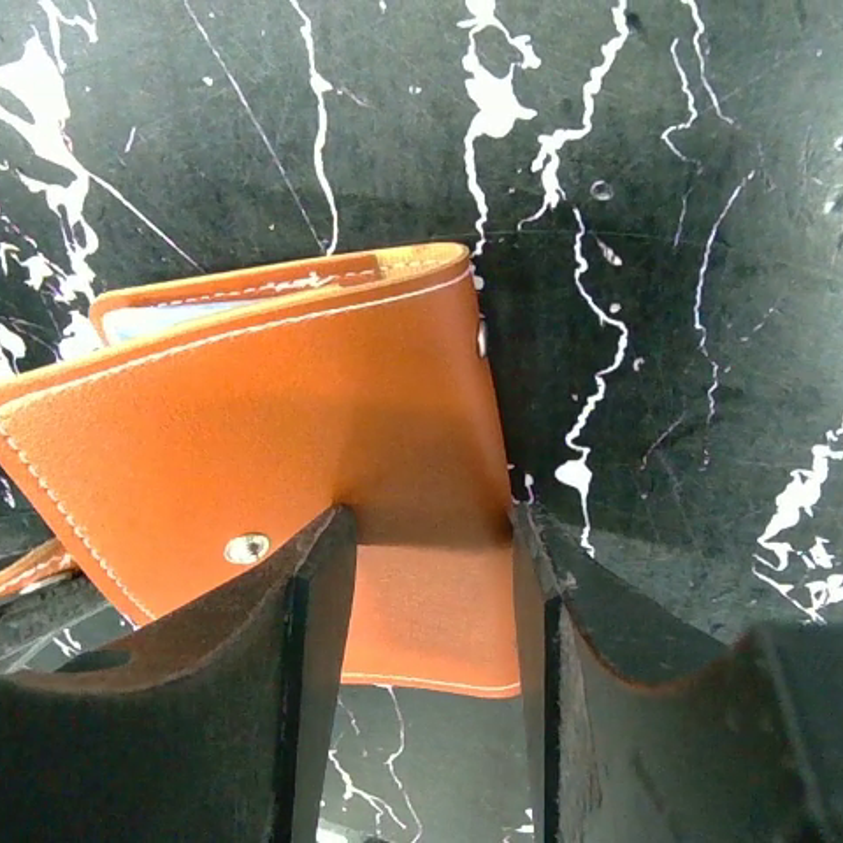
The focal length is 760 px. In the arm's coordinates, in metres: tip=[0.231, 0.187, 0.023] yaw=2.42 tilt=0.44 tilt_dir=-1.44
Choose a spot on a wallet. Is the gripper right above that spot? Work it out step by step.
Wallet: at (280, 396)
Where the gripper would land: (430, 519)
Error right in the picture ≈ -0.021 m
Error up in the picture ≈ 0.032 m
Picture right, in the arm's axes = (cos(yaw), sin(yaw)) = (cos(2.42), sin(2.42)) = (-0.751, 0.661)
Picture up, in the arm's axes = (-sin(yaw), cos(yaw)) = (-0.661, -0.751)
Move = error right × picture right + error up × picture up = -0.021 × (-0.751, 0.661) + 0.032 × (-0.661, -0.751) = (-0.005, -0.038) m
Target = tip + move = (0.231, 0.187) + (-0.005, -0.038) = (0.226, 0.149) m
Length of the move = √((-0.005)² + (-0.038)²) = 0.038 m
Lined up (within 0.02 m)? 0.038 ≥ 0.02, so no
